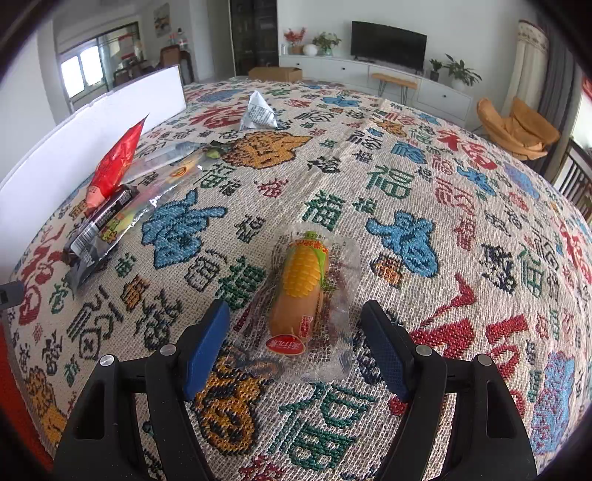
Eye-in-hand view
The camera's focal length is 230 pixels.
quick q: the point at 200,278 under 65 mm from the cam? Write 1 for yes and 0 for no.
0

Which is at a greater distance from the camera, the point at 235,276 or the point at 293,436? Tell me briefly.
The point at 235,276 is the more distant one.

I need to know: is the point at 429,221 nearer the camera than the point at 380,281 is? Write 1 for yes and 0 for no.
0

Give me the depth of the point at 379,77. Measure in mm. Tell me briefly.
The camera is 1760 mm from the point at 379,77.

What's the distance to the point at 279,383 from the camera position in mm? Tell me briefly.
I'd estimate 96 mm.

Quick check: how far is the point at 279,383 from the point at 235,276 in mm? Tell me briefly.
Roughly 68 mm in a straight line.

